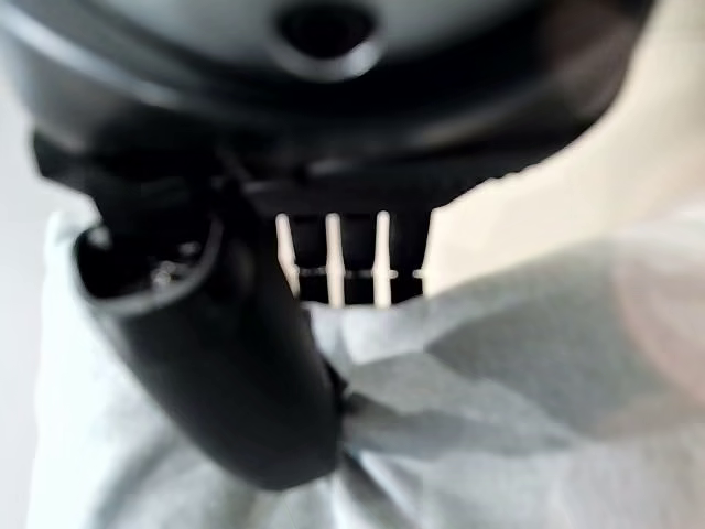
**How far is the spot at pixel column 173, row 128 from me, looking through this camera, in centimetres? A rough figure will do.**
About 5 centimetres.

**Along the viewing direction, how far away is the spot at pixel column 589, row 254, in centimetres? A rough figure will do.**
About 16 centimetres.

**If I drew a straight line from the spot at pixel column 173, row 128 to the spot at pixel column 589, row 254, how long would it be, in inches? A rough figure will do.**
About 7 inches.

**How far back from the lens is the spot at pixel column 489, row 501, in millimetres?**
About 116 millimetres.

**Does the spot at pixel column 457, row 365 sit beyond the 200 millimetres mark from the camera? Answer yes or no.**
No.

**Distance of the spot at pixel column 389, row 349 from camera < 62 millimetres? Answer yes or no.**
No.

